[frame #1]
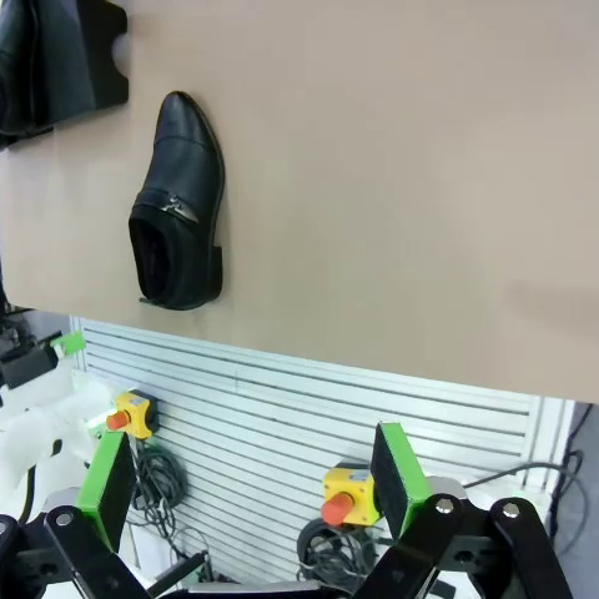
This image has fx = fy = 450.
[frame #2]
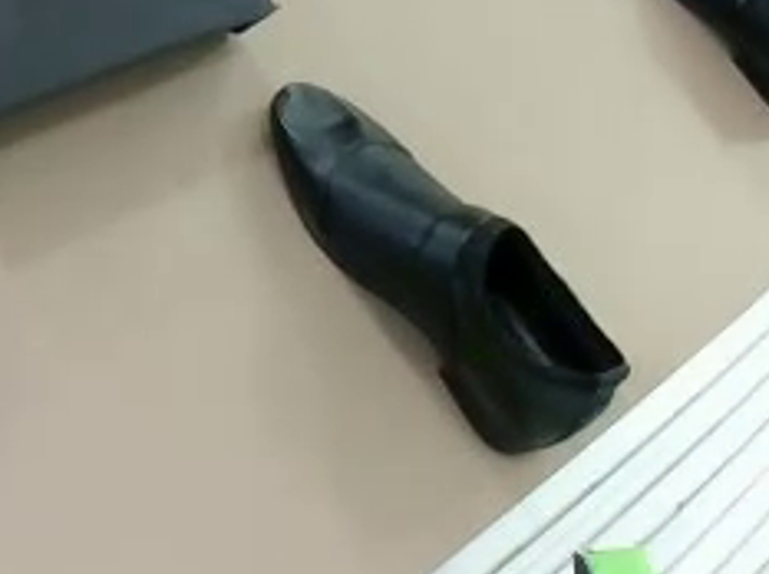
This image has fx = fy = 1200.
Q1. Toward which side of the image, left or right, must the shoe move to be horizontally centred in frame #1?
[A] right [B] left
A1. A

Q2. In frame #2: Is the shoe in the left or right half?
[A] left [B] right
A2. B

